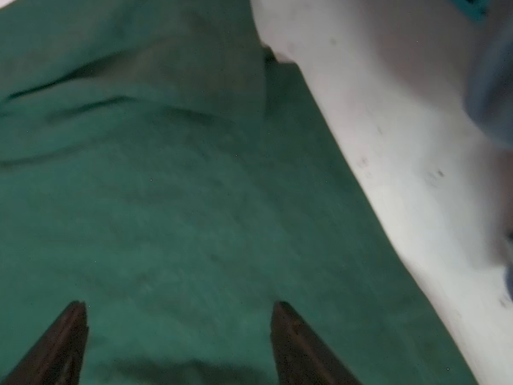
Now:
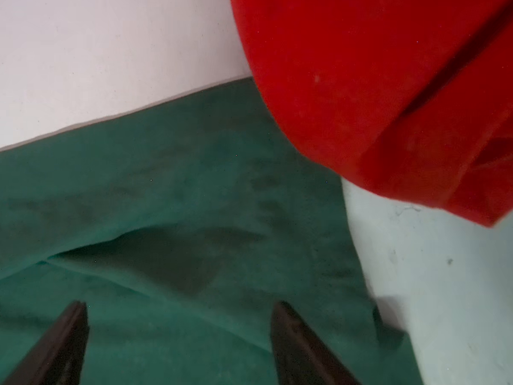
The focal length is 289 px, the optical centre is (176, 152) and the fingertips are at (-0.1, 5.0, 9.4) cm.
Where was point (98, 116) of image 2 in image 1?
out of view
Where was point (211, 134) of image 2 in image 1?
out of view
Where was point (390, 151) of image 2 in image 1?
out of view
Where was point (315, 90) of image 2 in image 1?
out of view
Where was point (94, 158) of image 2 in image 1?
[44, 15]
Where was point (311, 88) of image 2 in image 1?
out of view
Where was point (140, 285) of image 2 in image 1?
[87, 100]
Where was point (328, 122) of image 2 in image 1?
out of view
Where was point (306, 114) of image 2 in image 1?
out of view
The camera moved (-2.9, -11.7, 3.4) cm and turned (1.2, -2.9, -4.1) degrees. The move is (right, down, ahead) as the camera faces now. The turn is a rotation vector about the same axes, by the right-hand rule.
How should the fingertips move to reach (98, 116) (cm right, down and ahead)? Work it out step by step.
Match in image 1: out of view, so can't triangulate
Estimated depth ≈ 22.7 cm
Right of the camera = (x − centre x) × depth / focal length = (98 − 176) × 22.7 / 289 = -6.1 cm
Down from the camera = (y − centre y) × depth / focal length = (116 − 152) × 22.7 / 289 = -2.8 cm
Offset = (right, down, depth) − fingertips = (-6.1, -2.8, 22.7) − (-0.1, 5.0, 9.4) = (-6.0, -7.8, 13.3) cm
Between the fingers? no
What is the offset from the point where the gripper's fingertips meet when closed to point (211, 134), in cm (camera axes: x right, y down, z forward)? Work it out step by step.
Match in image 1: out of view, so can't triangulate
Estimated depth ≈ 19.6 cm
Right of the camera = (x − centre x) × depth / focal length = (211 − 176) × 19.6 / 289 = 2.4 cm
Down from the camera = (y − centre y) × depth / focal length = (134 − 152) × 19.6 / 289 = -1.2 cm
Offset = (right, down, depth) − fingertips = (2.4, -1.2, 19.6) − (-0.1, 5.0, 9.4) = (2.5, -6.2, 10.2) cm
Between the fingers? no
